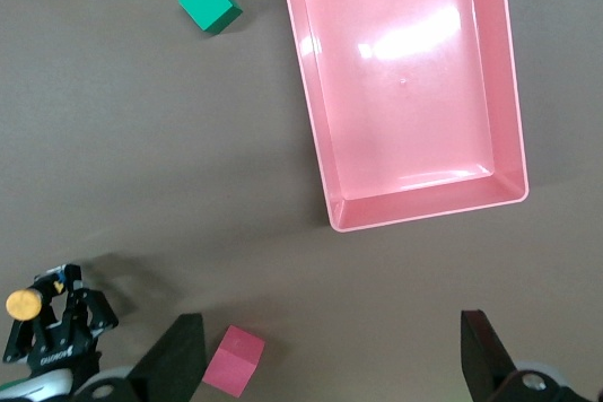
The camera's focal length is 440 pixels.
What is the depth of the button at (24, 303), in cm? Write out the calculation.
Real size ≈ 3.6 cm
Edge pixels: (24, 289), (24, 321)
Size in the image = 321 - 289 = 32 px
Distance = focal length · real size / size in the image = 440 · 3.6 / 32 = 49.5 cm
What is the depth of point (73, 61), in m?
0.590
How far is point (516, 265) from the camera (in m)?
0.646
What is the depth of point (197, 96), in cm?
60.0
